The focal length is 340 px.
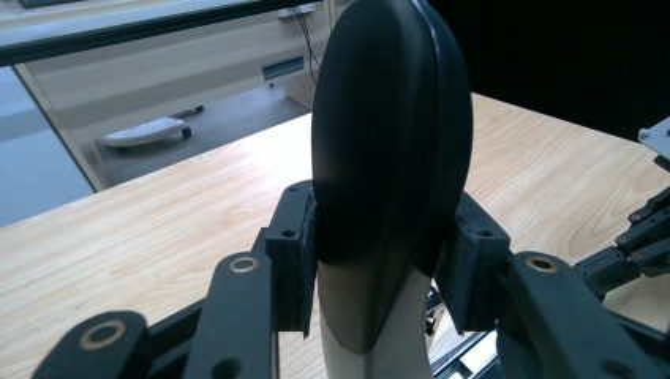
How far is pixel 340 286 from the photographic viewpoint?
0.094 meters

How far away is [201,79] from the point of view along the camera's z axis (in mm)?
1450

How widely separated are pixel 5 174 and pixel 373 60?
1.523 meters

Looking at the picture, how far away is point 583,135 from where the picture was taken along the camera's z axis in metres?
0.501

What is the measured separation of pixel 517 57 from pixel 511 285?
1.243 metres

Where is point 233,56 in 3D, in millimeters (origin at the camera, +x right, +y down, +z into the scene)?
(-441, -572, 1468)

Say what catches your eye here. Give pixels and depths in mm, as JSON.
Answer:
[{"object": "black paddle", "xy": [391, 133], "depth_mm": 71}]

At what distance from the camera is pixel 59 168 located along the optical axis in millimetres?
1215

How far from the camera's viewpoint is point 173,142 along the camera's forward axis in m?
1.874

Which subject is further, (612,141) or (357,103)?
(612,141)

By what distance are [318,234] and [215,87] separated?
1566mm

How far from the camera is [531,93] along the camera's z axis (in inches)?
43.18

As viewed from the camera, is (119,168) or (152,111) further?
(119,168)

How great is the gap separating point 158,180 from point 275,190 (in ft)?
0.596

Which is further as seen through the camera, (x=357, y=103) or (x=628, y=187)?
(x=628, y=187)

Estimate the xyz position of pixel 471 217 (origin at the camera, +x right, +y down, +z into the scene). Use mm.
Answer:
(33, 7, 83)

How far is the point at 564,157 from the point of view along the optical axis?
1.509ft

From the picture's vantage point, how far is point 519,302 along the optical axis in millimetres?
65
